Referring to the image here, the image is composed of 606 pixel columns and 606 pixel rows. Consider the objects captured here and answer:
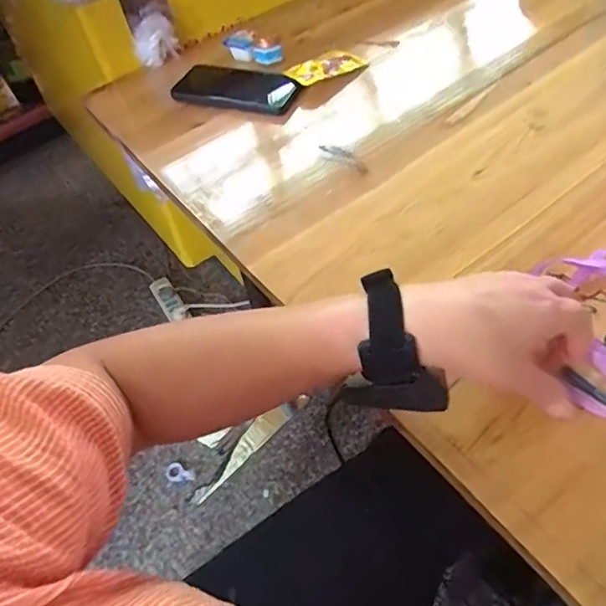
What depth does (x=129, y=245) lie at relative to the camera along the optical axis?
1.59 metres

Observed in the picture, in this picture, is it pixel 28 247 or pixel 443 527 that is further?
pixel 28 247

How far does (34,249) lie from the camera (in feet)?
5.42

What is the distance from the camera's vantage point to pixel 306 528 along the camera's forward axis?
605mm

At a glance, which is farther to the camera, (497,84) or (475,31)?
(475,31)

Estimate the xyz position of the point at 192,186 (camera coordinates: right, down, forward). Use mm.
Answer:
(-120, -126, 582)

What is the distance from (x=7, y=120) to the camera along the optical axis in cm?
195.1

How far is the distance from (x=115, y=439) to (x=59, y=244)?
154.6 centimetres

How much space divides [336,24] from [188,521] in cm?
96.2

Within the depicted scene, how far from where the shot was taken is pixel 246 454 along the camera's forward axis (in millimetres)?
1174

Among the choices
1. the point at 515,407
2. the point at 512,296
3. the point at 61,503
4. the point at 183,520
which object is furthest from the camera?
the point at 183,520

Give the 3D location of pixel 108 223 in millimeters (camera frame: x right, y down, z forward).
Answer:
(-655, -269, 1809)

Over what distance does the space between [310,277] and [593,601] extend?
1.018 ft

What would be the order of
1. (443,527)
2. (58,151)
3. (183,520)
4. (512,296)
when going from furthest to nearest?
(58,151)
(183,520)
(443,527)
(512,296)

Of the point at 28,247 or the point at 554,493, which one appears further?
the point at 28,247

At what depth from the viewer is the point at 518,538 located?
33.6 centimetres

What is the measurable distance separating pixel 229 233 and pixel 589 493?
386 mm

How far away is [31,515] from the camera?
0.23 m

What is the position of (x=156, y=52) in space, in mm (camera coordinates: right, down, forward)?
(-208, -355, 760)

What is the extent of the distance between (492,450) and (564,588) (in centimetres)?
8.8

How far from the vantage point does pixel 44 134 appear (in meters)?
2.01

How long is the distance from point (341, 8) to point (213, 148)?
1.231 feet

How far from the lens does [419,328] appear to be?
32.4cm
